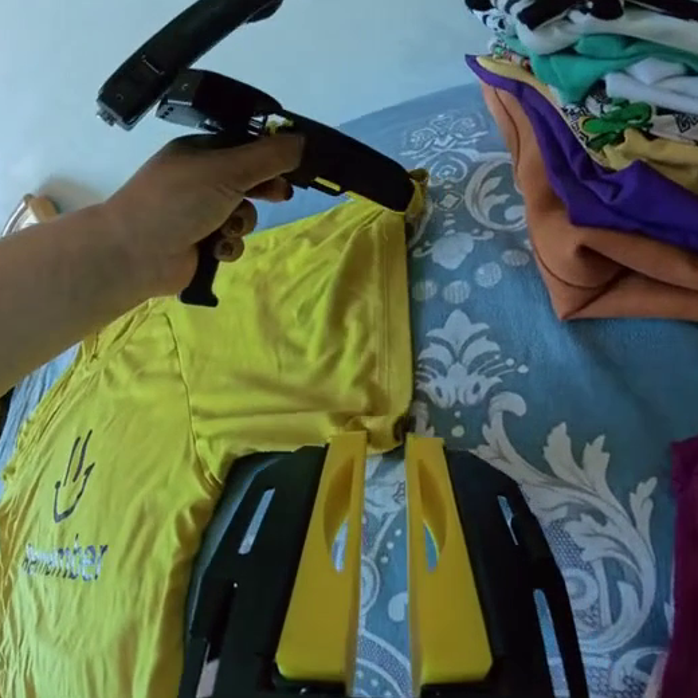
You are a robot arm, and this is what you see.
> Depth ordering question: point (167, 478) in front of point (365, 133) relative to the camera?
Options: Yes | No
Yes
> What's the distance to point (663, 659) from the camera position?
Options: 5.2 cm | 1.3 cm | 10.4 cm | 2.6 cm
10.4 cm
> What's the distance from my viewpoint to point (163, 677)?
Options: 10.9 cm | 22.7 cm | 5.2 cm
22.7 cm
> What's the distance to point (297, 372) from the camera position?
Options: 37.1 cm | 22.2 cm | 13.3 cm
37.1 cm
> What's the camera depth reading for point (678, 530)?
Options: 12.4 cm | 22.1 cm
12.4 cm
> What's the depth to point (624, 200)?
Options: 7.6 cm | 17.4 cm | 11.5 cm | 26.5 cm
17.4 cm
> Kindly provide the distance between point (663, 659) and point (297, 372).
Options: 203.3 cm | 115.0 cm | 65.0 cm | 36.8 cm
36.8 cm
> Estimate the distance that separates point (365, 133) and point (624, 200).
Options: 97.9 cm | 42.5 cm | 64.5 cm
64.5 cm
